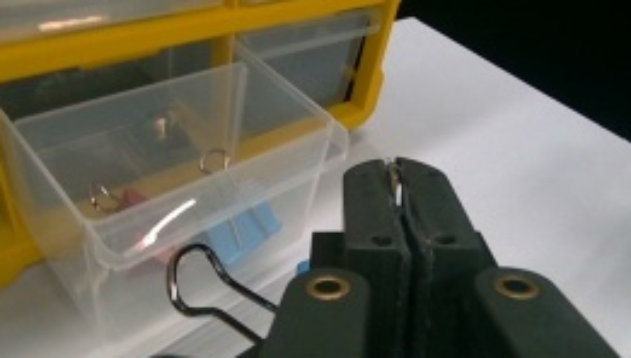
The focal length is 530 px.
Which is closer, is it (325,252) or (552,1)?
(325,252)

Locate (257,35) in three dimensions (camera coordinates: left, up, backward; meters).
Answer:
(0.031, 0.079, -0.287)

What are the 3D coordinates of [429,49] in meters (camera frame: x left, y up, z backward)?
(-0.121, 0.138, -0.553)

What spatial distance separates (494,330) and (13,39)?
21.4 centimetres

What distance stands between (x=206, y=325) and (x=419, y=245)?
20.9 cm

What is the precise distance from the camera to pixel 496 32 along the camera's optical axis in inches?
36.89

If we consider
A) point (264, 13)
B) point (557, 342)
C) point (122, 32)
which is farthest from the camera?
point (264, 13)

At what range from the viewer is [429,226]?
85mm

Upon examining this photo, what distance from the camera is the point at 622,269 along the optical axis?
0.352 metres

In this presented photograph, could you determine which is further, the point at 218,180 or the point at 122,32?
the point at 122,32

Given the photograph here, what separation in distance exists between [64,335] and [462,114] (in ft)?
1.167

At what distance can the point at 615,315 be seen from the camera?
320 millimetres

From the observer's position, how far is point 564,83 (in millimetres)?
865

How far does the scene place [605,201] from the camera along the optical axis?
15.95 inches

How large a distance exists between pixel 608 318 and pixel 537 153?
0.538 ft

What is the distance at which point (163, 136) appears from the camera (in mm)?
267

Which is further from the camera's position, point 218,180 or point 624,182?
point 624,182

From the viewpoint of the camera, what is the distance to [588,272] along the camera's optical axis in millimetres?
345

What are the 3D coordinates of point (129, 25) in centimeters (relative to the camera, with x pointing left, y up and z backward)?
(8.4, 6.9, -23.8)

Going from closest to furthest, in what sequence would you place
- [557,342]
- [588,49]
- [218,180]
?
[557,342] < [218,180] < [588,49]

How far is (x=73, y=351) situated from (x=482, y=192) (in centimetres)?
28.5

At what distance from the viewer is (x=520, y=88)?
523 millimetres

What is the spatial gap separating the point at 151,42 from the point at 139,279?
0.357 ft
